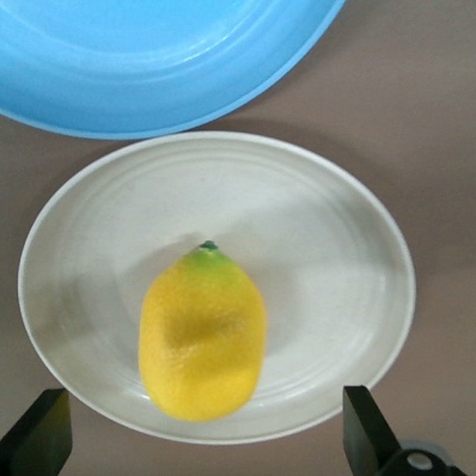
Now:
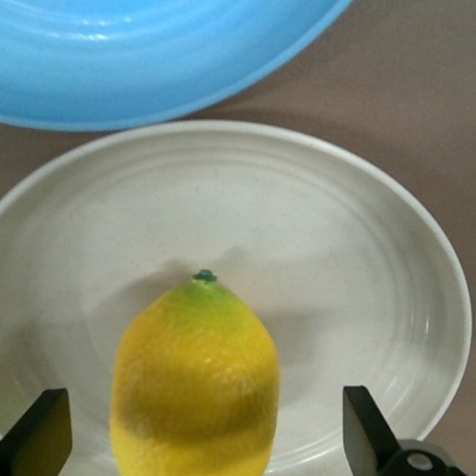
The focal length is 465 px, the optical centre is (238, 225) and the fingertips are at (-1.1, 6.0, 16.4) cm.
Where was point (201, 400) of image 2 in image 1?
[205, 334]
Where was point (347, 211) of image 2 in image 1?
[319, 196]
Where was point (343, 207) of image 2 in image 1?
[316, 193]
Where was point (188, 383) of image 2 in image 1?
[196, 322]
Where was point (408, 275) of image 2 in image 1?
[367, 246]
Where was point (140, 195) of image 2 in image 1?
[159, 184]
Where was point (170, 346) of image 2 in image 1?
[183, 296]
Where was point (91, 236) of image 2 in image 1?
[121, 215]
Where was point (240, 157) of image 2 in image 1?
[236, 155]
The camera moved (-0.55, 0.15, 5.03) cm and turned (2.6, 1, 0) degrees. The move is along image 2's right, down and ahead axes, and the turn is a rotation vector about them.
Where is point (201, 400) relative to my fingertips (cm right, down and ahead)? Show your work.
Same point in image 1: (205, 334)
Lens distortion: small
With the camera's turn undone = (205, 334) rotated by (-2.6, -1, 0) degrees = (196, 357)
Shift in y = 357 - 400 = -43 px
Pixels from centre = 357 - 225 = 132 px
Depth = (focal length * move down - pixels from centre * move ahead) / shift = (465 * 0.15 - 132 * 5.03) / (-43) = (69.75 - 663.96) / (-43) = -594.21 / (-43) = 13.8 cm
Right of the camera = (x - centre x) * depth / focal length = (201 - 238) * 13.8 / 465 = -1.1 cm
Down from the camera = (y - centre y) * depth / focal length = (400 - 225) * 13.8 / 465 = 5.2 cm
Offset = (right, down, depth) - fingertips = (-1.1, 5.2, 13.8) - (-1.1, 6.0, 16.4) = (0.0, -0.8, -2.6) cm
Is that point where the fingertips would close? maybe
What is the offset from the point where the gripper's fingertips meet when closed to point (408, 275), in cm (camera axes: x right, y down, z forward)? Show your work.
Same point in image 1: (367, 246)
Lens distortion: small
With the camera's turn undone = (367, 246) rotated by (-2.6, -1, 0) degrees = (359, 267)
Shift in x = 359 - 408 = -49 px
Pixels from centre = 359 - 238 = 121 px
Depth = (focal length * move right - pixels from centre * move ahead) / shift = (465 * (-0.55) - 121 * 5.03) / (-49) = (-255.75 - 608.63) / (-49) = -864.38 / (-49) = 17.6 cm
Right of the camera = (x - centre x) * depth / focal length = (408 - 238) * 17.6 / 465 = 6.4 cm
Down from the camera = (y - centre y) * depth / focal length = (275 - 225) * 17.6 / 465 = 1.9 cm
Offset = (right, down, depth) - fingertips = (6.4, 1.9, 17.6) - (-1.1, 6.0, 16.4) = (7.5, -4.1, 1.2) cm
Is that point where the fingertips would close? no
